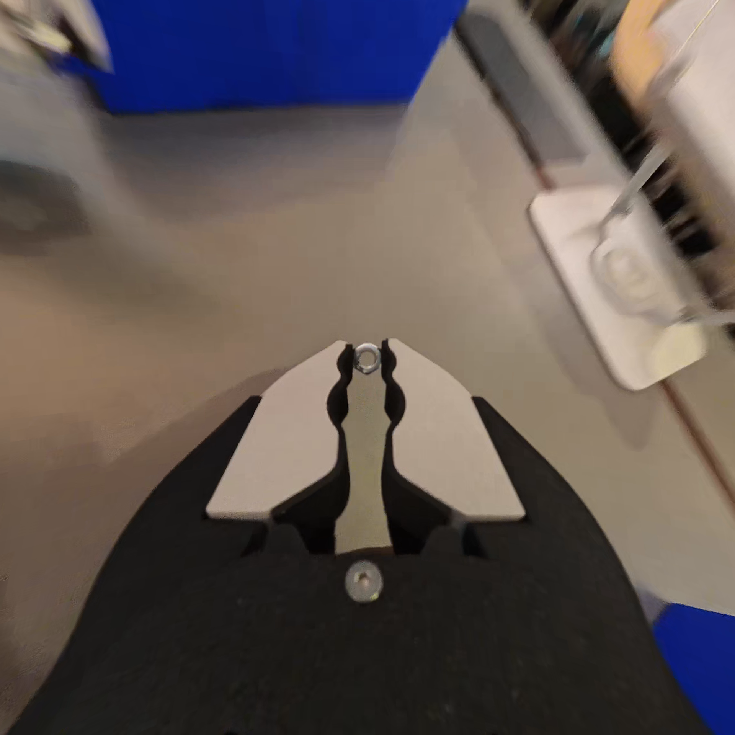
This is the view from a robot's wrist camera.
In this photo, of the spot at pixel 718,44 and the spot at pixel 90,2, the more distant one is the spot at pixel 718,44.
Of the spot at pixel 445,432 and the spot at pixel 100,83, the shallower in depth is the spot at pixel 445,432.
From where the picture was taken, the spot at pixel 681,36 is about 0.198 m away.
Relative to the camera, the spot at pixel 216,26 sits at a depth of 0.190 m.
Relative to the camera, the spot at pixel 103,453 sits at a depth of 0.156 m.
